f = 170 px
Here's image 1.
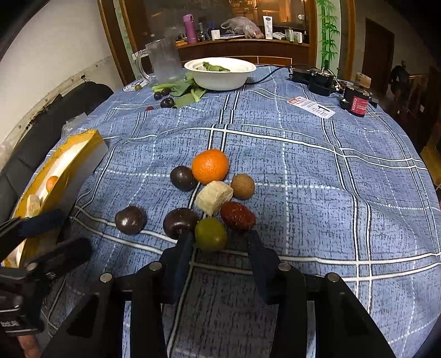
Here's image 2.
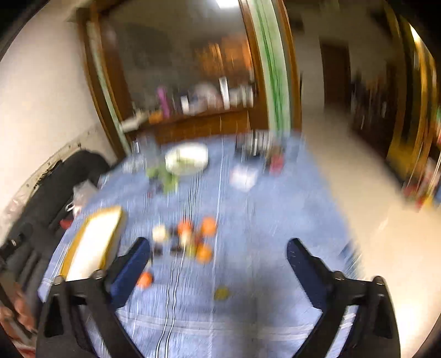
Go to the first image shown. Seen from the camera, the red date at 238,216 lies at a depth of 13 centimeters.
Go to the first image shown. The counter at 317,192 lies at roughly 14 centimeters from the camera.
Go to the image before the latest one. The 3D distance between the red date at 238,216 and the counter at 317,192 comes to 8 centimeters.
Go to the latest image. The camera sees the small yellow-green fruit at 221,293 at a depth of 27 centimeters.
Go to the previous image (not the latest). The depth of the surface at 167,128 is 24 centimeters.
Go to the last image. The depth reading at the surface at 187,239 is 36 centimeters.
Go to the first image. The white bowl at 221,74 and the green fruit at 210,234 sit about 28 centimeters from each other.
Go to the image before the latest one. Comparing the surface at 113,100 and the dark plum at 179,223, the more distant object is the surface at 113,100.
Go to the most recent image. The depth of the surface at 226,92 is 104 centimeters.
